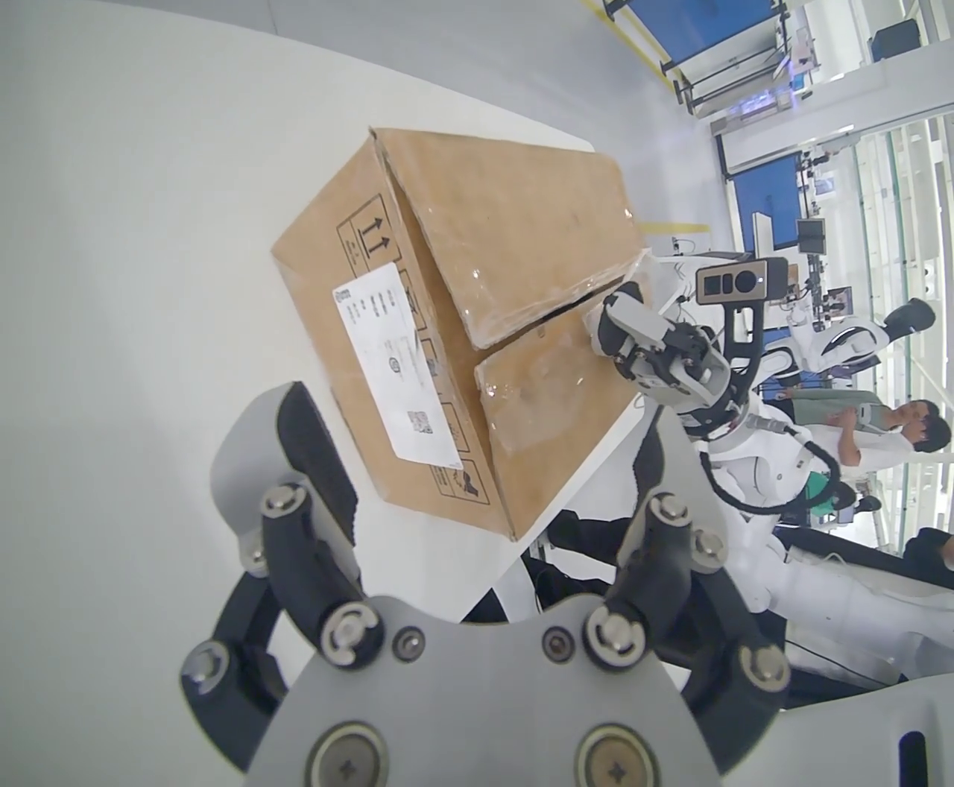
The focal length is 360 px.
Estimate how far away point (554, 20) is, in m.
1.811
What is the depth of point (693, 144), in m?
3.632
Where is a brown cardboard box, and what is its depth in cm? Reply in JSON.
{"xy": [495, 233], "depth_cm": 20.5}
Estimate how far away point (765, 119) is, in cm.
408.8
